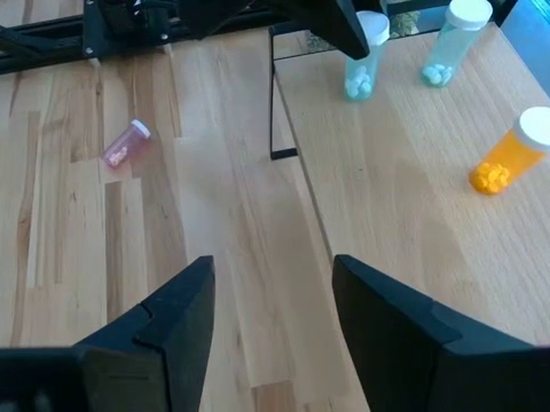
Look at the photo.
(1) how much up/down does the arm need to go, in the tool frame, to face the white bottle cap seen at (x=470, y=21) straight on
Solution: 8 cm up
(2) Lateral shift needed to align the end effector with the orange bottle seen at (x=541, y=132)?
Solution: 15 cm to the right
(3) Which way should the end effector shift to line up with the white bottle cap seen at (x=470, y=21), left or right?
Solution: right
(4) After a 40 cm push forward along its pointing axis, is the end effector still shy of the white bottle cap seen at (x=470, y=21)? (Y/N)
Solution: N
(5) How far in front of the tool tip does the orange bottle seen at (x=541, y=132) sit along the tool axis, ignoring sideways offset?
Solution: 10 cm
